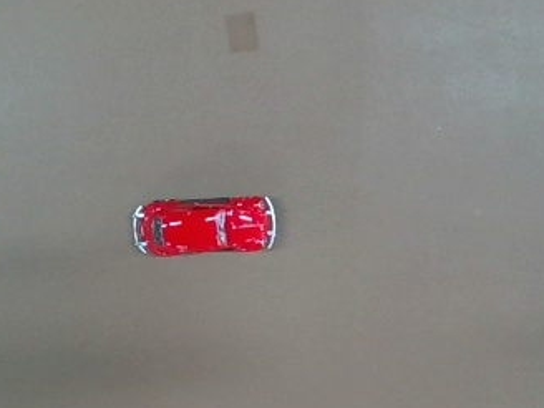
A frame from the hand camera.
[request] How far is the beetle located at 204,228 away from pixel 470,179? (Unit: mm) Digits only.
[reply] 222
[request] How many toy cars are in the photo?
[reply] One
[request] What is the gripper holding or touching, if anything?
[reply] No gripper is visible in the photo, and nothing is seen being held.
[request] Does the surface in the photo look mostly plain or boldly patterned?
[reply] Mostly plain
